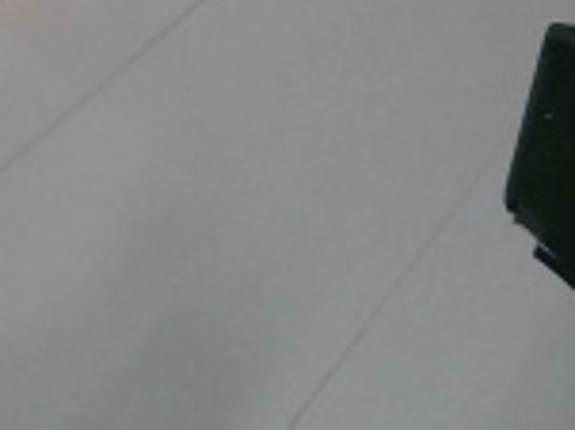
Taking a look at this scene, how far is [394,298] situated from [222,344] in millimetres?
43

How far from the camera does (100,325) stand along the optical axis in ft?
0.600

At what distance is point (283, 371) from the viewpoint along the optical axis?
18.8cm

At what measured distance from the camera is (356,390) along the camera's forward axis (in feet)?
0.623

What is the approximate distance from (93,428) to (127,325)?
2.4cm

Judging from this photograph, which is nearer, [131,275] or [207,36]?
[131,275]

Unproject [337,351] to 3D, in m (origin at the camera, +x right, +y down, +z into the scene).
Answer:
(0.010, 0.030, 0.194)

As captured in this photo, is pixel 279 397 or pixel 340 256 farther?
pixel 340 256

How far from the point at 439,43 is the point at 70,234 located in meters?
0.126

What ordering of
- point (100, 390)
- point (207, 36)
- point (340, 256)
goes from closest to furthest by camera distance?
1. point (100, 390)
2. point (340, 256)
3. point (207, 36)

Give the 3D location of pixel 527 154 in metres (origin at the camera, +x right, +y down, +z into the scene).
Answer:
(0.025, -0.007, 0.098)

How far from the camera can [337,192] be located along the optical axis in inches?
8.56

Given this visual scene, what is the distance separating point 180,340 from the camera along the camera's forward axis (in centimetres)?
18.6

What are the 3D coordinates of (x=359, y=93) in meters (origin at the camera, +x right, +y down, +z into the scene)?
(0.019, -0.034, 0.237)

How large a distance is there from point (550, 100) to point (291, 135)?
5.22 inches

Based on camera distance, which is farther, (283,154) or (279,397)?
(283,154)

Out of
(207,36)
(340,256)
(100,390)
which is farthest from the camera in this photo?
(207,36)

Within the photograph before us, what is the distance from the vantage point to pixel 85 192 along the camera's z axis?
0.200m

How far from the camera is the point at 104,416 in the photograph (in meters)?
0.173

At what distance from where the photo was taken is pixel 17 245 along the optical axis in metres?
0.188

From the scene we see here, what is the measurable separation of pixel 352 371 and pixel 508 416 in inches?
1.30

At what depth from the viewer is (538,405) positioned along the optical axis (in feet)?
0.652
